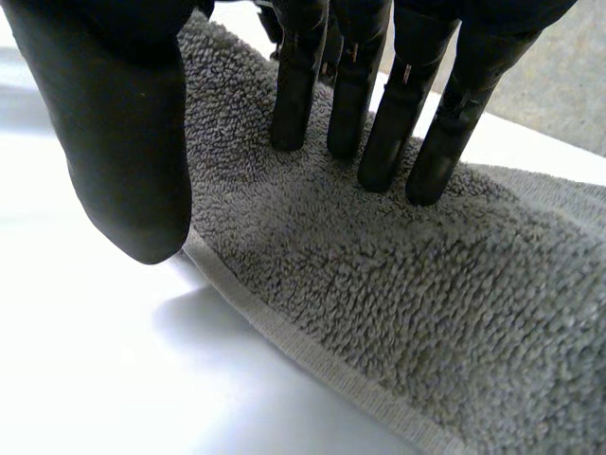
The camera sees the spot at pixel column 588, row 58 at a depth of 58.7 centimeters.
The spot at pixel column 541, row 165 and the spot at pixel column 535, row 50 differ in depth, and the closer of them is the spot at pixel column 541, row 165.
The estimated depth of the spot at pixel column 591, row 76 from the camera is 58.8 centimeters.
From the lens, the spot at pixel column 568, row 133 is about 62.2 centimeters away.
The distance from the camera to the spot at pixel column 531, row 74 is 65.2 centimeters.
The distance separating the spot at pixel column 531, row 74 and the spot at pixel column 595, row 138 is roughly 15.4 centimeters.
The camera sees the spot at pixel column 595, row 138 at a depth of 59.6 centimeters.
